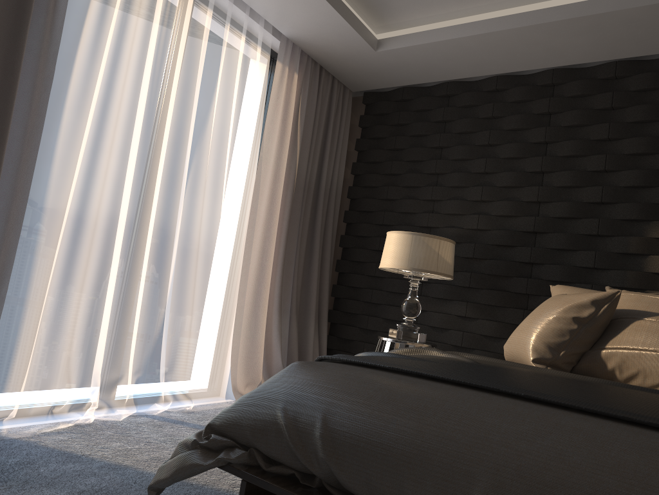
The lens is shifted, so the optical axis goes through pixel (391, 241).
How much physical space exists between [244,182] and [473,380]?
2487mm

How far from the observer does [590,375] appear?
7.52 feet

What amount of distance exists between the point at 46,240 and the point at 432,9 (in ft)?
8.39

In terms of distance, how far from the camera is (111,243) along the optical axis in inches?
111

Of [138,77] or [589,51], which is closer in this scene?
[138,77]

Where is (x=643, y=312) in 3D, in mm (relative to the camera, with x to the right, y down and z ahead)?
(1019, 285, 2295)

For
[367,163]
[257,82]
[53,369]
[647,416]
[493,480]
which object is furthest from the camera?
[367,163]

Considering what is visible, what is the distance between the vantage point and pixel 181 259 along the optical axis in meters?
3.30

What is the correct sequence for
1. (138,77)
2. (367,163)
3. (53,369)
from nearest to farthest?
(53,369)
(138,77)
(367,163)

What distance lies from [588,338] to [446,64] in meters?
2.34

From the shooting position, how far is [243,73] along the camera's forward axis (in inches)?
143

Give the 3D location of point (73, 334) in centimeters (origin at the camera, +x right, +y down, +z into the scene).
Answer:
(-153, 45, 273)

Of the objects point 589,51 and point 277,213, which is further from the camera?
point 277,213

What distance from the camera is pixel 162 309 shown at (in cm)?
313

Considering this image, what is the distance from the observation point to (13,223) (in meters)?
2.34

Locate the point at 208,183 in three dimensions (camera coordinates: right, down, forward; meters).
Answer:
(-1.11, -0.35, 3.44)

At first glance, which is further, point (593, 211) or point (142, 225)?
point (593, 211)

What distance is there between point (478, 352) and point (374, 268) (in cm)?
105

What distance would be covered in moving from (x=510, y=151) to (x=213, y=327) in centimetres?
225

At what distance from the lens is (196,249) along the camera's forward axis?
11.0 feet

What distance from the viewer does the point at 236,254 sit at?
367 cm

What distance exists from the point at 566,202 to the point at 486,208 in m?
0.56

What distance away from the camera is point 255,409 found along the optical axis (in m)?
1.71
